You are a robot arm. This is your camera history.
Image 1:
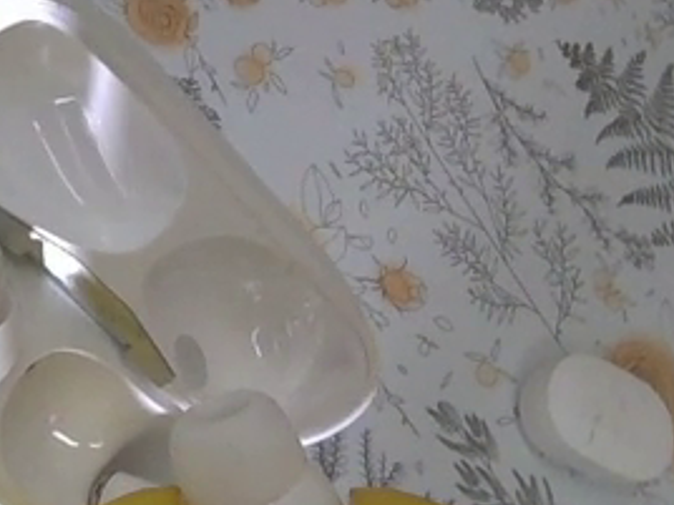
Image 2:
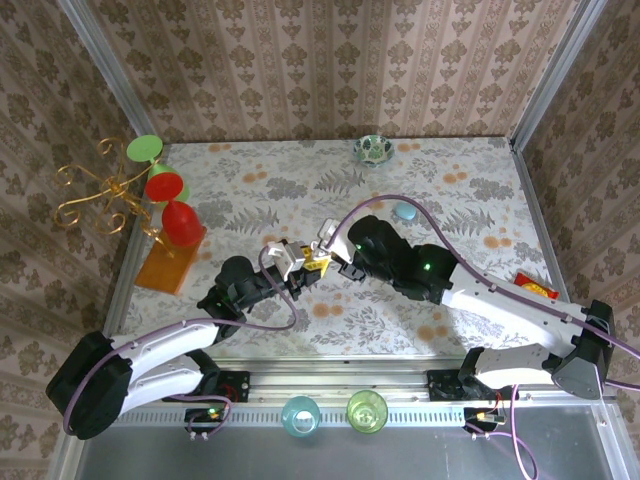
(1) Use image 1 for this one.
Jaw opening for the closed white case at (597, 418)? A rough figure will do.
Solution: 4 centimetres
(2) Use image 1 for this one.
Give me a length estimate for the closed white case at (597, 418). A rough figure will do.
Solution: 6 centimetres
